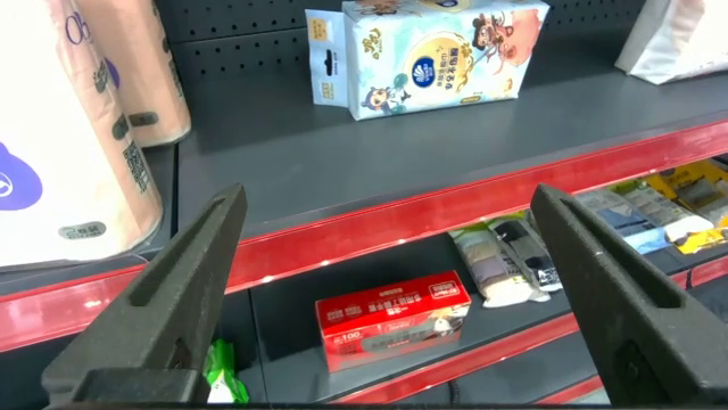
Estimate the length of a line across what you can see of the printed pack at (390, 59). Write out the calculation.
Physical size: about 24.3 cm
Endpoints: (311, 59), (529, 59)
Size in pixels = 529 - 311 = 218 px
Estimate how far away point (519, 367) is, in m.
1.01
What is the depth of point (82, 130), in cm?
22.8
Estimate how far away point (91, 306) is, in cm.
29.3
